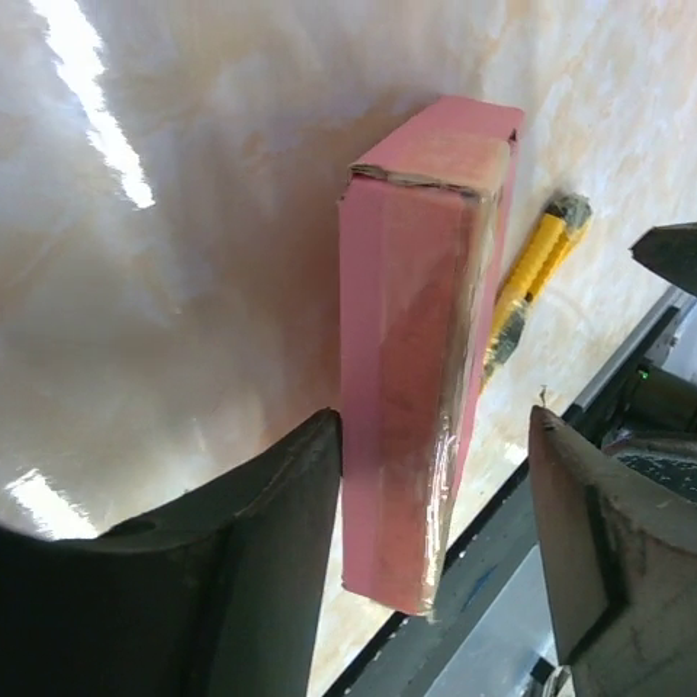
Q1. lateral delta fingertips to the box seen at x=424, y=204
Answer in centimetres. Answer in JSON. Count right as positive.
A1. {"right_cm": -0.2}

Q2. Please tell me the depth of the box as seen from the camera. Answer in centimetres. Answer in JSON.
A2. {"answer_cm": 10.2}

